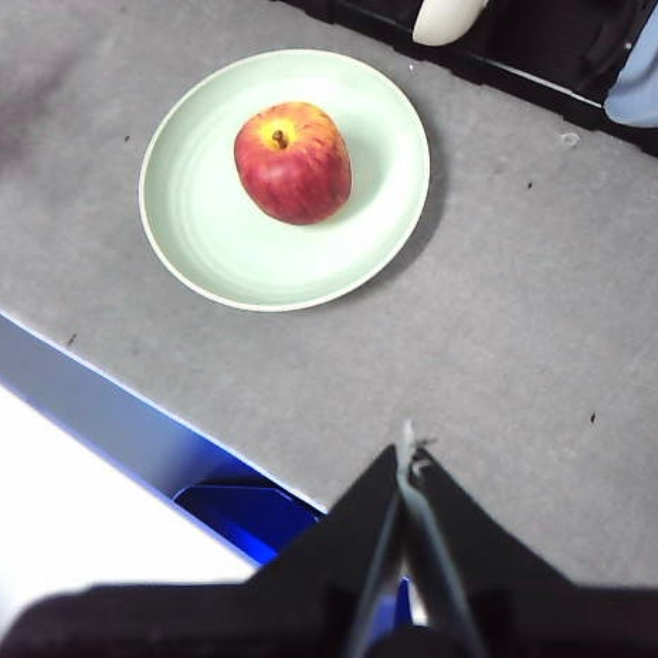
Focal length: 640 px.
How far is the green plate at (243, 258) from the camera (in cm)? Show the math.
True size ≈ 19.6 cm
Edges: (141, 180), (427, 180)
Size in the image = 427 - 141 = 286 px
Distance from the camera = focal length · true size / size in the image = 640 · 19.6 / 286 = 43.9 cm
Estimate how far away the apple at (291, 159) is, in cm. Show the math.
True size ≈ 7.3 cm
Edges: (266, 109), (321, 218)
Size in the image = √((321 - 266)² + (218 - 109)²) = 122 px
Distance from the camera = focal length · true size / size in the image = 640 · 7.3 / 122 = 38.3 cm
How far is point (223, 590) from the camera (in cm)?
5.7
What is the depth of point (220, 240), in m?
0.442
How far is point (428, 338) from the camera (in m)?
0.416
